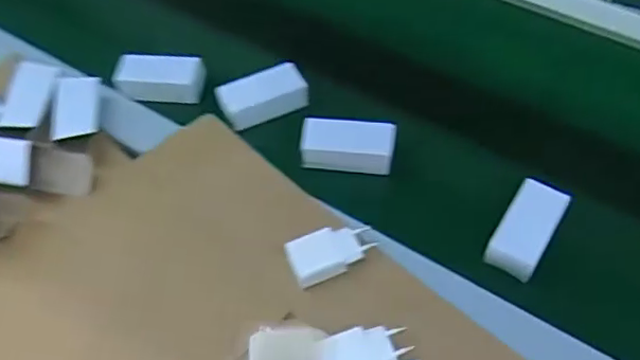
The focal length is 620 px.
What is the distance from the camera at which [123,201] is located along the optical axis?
2.044ft

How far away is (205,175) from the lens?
638mm

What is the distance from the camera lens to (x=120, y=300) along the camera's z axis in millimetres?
581

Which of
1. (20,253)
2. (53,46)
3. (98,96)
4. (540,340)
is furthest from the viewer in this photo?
(53,46)

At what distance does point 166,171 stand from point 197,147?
3.9 cm

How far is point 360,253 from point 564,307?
10.95 inches

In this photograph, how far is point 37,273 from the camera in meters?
0.584

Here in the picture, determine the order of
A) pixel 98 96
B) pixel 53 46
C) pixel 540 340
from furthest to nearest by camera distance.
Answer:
pixel 53 46
pixel 98 96
pixel 540 340

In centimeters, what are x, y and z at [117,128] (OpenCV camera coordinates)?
(-22.7, -5.8, 69.3)

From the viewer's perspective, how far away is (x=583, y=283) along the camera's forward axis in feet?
2.207

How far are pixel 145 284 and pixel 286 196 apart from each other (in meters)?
0.163

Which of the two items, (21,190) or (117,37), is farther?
(117,37)

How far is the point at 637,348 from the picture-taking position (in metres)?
0.634

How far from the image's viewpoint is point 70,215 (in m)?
0.607

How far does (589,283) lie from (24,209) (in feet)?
1.930

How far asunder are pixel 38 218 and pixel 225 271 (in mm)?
188

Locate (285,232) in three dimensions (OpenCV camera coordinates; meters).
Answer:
(-0.035, 0.054, 0.632)

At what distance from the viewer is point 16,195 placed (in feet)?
1.968

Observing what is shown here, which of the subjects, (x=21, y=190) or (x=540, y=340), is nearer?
(x=540, y=340)

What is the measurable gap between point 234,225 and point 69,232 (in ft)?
0.523

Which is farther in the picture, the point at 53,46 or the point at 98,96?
the point at 53,46

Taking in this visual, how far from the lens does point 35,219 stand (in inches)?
23.65

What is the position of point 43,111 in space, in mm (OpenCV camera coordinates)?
(-291, -72, 652)
